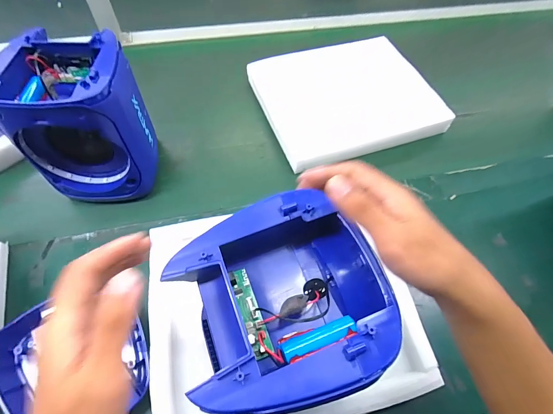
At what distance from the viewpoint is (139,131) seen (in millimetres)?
484

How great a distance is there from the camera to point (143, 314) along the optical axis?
412 mm

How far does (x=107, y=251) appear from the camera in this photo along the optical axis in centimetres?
23.9

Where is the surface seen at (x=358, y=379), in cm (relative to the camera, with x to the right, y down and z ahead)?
(5.9, 12.5, 22.5)

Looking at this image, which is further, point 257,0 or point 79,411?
point 257,0

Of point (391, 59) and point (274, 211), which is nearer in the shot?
point (274, 211)

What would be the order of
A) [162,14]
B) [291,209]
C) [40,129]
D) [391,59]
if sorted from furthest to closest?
[162,14], [391,59], [40,129], [291,209]

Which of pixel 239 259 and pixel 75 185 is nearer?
pixel 239 259

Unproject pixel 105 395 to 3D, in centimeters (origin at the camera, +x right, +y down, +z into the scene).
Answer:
(-10.4, 11.5, 18.9)

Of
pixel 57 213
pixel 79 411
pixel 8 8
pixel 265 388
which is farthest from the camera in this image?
pixel 8 8

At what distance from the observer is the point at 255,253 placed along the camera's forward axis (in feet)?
1.04

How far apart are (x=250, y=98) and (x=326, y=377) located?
624 mm

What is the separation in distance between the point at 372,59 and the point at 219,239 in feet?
2.15

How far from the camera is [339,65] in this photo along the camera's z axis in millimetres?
731

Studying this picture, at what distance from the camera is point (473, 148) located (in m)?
0.70

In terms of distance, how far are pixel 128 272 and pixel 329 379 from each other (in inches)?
6.44

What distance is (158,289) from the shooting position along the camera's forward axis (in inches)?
17.32

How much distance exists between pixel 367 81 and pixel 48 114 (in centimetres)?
60.7

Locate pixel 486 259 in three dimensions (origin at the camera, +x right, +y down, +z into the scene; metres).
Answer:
(0.421, 0.106, 0.626)

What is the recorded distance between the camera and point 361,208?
24.7 cm

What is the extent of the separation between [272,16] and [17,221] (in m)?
0.91

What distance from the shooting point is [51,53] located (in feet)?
1.47

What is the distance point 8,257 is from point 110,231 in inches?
5.93
